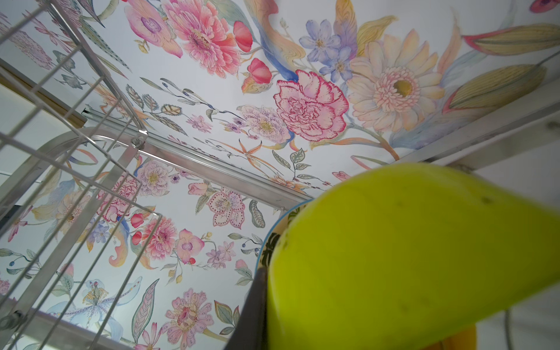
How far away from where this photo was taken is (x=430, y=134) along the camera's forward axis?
267mm

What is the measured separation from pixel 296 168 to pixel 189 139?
380mm

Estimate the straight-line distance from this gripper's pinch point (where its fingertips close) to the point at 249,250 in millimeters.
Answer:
652

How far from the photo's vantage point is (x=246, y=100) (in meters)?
0.374

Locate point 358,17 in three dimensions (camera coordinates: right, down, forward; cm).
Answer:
(8.3, -13.5, 18.9)

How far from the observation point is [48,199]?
679 millimetres

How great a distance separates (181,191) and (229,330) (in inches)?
18.29

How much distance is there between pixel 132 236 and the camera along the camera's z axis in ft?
2.211

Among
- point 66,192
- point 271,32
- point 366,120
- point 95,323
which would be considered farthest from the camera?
point 66,192

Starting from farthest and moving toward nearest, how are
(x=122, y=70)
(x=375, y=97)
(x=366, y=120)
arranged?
(x=122, y=70)
(x=366, y=120)
(x=375, y=97)

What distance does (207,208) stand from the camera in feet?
2.375

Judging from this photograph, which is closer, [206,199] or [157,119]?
[157,119]

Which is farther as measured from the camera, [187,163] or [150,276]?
[150,276]

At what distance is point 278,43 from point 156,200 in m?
0.688

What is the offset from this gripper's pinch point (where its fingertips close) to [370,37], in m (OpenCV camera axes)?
(0.101, -0.174, 0.105)

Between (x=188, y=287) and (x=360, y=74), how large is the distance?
0.740 meters

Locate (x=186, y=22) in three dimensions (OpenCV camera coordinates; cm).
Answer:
(-11.8, -18.4, 26.9)

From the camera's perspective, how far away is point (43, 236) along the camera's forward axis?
0.646m

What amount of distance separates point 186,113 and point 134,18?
230 mm

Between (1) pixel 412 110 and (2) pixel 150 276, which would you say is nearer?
(1) pixel 412 110

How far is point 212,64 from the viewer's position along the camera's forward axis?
322 mm

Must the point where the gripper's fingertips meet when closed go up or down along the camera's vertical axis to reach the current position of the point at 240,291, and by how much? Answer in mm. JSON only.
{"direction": "down", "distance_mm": 346}

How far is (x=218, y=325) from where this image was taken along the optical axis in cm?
62.7

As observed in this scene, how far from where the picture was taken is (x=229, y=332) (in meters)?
0.624

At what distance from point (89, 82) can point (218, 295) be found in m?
0.722

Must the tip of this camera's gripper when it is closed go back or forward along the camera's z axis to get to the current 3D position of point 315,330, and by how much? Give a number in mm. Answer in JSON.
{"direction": "back", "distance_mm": 38}

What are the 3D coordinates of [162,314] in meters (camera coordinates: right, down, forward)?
(-0.348, 0.441, 0.620)
